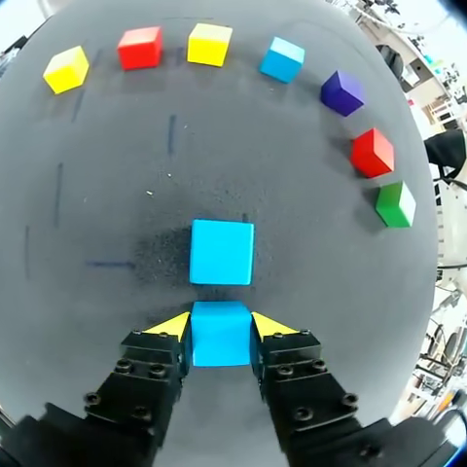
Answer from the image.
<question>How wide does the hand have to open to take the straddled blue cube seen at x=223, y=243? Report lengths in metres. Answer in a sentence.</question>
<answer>A gripper closing on the straddled blue cube seen at x=223, y=243 needs an opening of about 0.030 m.</answer>
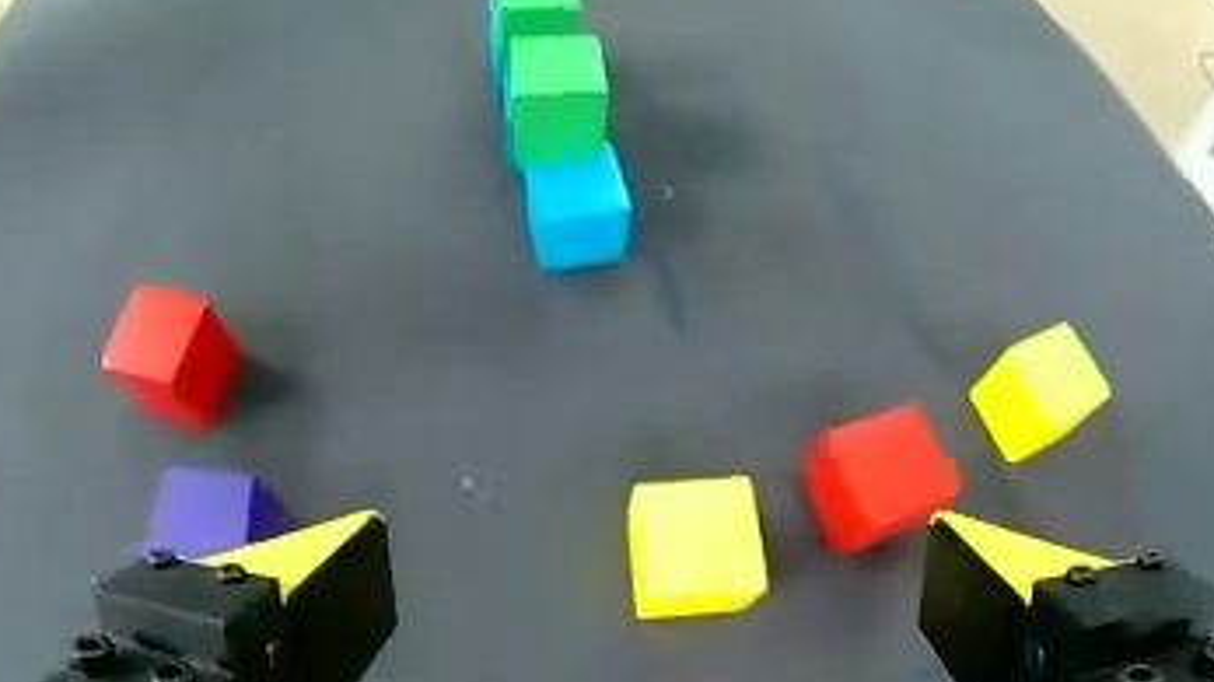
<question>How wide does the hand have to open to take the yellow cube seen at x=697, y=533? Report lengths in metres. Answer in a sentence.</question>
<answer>A gripper closing on the yellow cube seen at x=697, y=533 needs an opening of about 0.033 m.</answer>
